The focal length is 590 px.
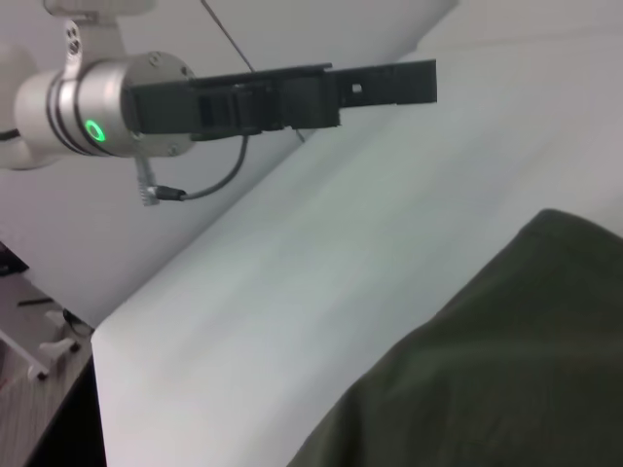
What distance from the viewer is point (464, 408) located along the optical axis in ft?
0.86

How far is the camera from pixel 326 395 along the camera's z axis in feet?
1.36

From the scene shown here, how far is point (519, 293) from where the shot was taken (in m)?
0.30

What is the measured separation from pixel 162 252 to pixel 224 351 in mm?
347

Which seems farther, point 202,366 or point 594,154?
point 202,366

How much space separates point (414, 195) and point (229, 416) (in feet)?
0.84

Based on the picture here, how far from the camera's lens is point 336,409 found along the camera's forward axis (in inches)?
12.90

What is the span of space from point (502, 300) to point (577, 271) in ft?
0.12

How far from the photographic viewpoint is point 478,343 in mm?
290

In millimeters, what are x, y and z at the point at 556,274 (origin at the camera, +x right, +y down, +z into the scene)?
(116, 19, 289)

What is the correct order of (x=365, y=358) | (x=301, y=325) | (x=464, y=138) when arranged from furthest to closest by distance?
(x=464, y=138) > (x=301, y=325) > (x=365, y=358)

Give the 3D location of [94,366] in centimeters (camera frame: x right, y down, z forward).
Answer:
(-26.4, 15.5, 70.7)

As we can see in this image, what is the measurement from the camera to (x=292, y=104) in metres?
0.22

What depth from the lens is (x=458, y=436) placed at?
0.26m

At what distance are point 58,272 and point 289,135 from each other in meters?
0.38

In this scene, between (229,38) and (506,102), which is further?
(229,38)

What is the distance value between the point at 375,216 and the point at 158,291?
35.0 centimetres

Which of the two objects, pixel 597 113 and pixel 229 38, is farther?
pixel 229 38

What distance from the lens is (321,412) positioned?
1.325ft

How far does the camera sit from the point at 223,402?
1.587 ft

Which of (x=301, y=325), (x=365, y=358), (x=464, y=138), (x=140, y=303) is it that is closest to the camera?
(x=365, y=358)

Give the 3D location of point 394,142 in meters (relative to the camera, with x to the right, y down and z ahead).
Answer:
(0.088, -0.107, 0.669)

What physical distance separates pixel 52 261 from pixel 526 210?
625mm
